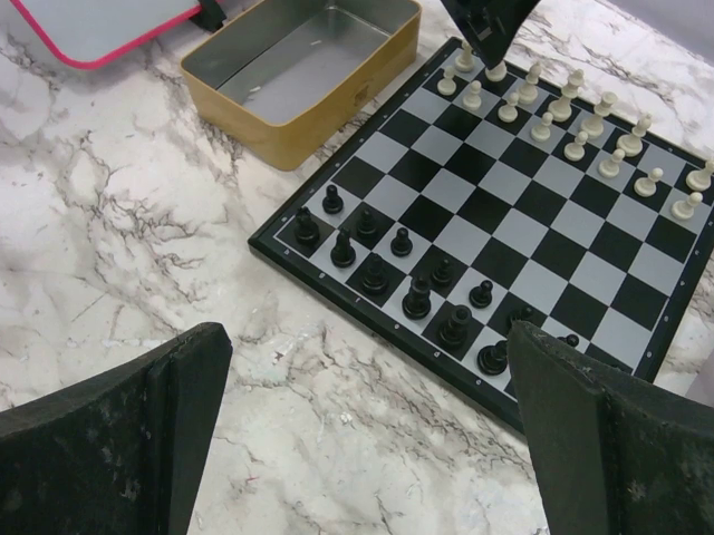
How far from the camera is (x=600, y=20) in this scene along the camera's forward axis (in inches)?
19.35

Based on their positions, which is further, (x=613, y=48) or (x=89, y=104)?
(x=613, y=48)

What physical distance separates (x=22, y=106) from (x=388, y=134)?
1.071 ft

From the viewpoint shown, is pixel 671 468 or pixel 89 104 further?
pixel 89 104

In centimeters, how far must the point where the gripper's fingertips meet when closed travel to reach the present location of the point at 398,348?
17.6

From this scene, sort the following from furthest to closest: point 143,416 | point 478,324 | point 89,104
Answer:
point 89,104, point 478,324, point 143,416

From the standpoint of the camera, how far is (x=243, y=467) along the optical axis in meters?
0.300

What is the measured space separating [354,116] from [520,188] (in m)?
0.160

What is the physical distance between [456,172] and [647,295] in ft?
0.546

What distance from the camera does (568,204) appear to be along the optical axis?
36.5 centimetres

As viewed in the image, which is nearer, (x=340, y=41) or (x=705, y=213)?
(x=705, y=213)

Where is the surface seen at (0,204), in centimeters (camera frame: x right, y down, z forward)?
(-28.0, -5.0, 39.3)

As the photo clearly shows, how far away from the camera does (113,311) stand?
1.147 feet

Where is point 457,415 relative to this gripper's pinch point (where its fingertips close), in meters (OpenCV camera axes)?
(0.063, 0.076, 0.162)

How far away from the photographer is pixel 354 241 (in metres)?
0.354

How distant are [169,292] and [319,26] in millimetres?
305

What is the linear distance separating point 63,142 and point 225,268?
19.5cm

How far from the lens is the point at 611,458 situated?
79mm

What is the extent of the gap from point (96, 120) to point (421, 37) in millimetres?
312

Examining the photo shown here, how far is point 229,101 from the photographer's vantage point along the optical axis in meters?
0.372

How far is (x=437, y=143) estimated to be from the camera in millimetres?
394

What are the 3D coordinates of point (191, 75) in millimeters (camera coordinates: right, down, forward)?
(-128, -149, 382)

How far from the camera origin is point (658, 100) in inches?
17.24

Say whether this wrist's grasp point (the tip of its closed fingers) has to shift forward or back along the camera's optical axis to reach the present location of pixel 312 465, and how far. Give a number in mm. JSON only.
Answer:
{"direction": "forward", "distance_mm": 151}

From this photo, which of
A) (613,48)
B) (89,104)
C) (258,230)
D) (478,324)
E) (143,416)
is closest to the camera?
(143,416)

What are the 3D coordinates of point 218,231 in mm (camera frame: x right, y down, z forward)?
(-106, -28, 379)

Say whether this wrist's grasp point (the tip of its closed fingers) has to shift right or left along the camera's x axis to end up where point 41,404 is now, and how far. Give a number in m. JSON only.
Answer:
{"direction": "left", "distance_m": 0.060}
